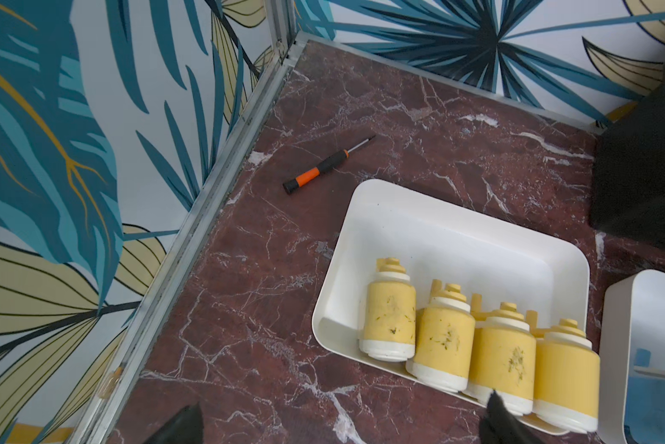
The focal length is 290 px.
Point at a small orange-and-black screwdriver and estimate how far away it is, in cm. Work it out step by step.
Position in the image: (330, 163)
Opposite edges: (285, 189), (373, 138)
Span in pixels = √((373 - 285)² + (189 - 138)²) = 102 px
Real span ≈ 13.8 cm
Depth = focal length · real span / span in pixels = 290 · 13.8 / 102 = 39.2 cm
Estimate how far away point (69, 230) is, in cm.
25.4
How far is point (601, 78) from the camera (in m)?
0.381
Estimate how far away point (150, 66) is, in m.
0.281
